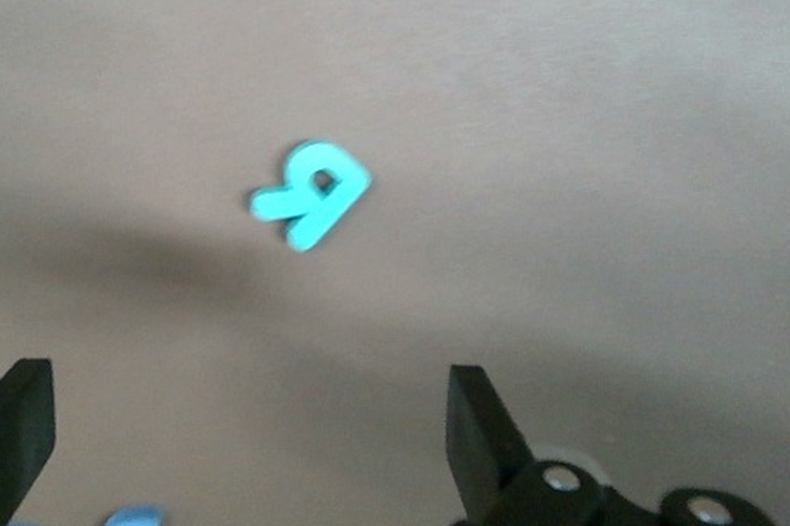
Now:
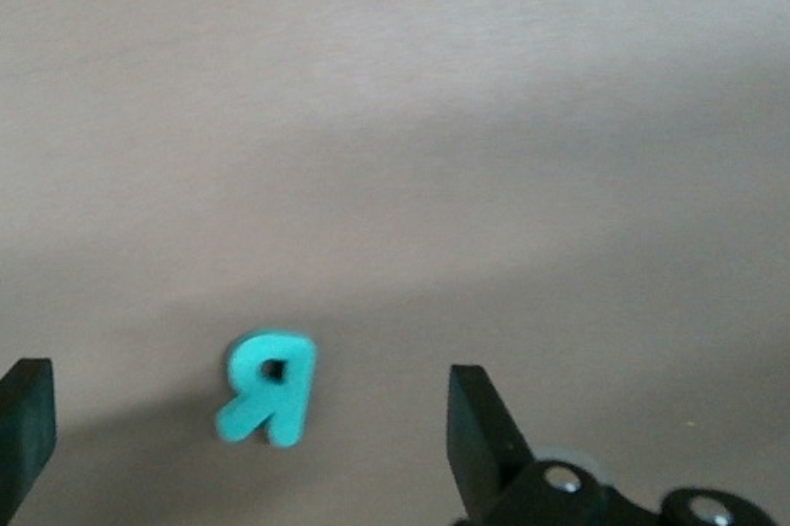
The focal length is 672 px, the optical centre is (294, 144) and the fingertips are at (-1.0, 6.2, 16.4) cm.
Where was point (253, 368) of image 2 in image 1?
[308, 170]
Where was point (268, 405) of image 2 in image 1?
[306, 206]
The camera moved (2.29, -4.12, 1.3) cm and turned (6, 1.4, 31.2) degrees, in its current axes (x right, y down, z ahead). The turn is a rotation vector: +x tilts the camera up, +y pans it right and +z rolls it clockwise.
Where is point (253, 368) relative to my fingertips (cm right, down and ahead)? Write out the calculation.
Same point in image 1: (308, 170)
Lens distortion: small
With the camera's turn undone = (308, 170) rotated by (-6, -1.4, -31.2) degrees = (323, 231)
Shift in y = 231 − 368 = -137 px
Pixels from centre = 231 − 144 = 87 px
Depth = (focal length × move down − pixels from centre × move ahead) ÷ shift = (672 × (-4.12) − 87 × 1.3) ÷ (-137) = (-2768.64 − 113.1) ÷ (-137) = -2881.74 ÷ (-137) = 21.0 cm
Right of the camera = (x − centre x) × depth ÷ focal length = (253 − 294) × 21.0 ÷ 672 = -1.3 cm
Down from the camera = (y − centre y) × depth ÷ focal length = (368 − 144) × 21.0 ÷ 672 = 7.0 cm
From the fingertips = (right, down, depth) − fingertips = (-1.3, 7.0, 21.0) − (-1.0, 6.2, 16.4) = (-0.3, 0.8, 4.6) cm
Would closing now pinch that exact spot? no
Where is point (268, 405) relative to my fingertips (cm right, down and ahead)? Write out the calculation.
Same point in image 1: (306, 206)
Lens distortion: small
With the camera's turn undone = (306, 206) rotated by (-6, -1.4, -31.2) degrees = (340, 263)
Shift in y = 263 − 405 = -142 px
Pixels from centre = 263 − 144 = 119 px
Depth = (focal length × move down − pixels from centre × move ahead) ÷ shift = (672 × (-4.12) − 119 × 1.3) ÷ (-142) = (-2768.64 − 154.7) ÷ (-142) = -2923.34 ÷ (-142) = 20.6 cm
Right of the camera = (x − centre x) × depth ÷ focal length = (268 − 294) × 20.6 ÷ 672 = -0.8 cm
Down from the camera = (y − centre y) × depth ÷ focal length = (405 − 144) × 20.6 ÷ 672 = 8.0 cm
From the fingertips = (right, down, depth) − fingertips = (-0.8, 8.0, 20.6) − (-1.0, 6.2, 16.4) = (0.2, 1.8, 4.2) cm
Would closing now pinch that exact spot? no
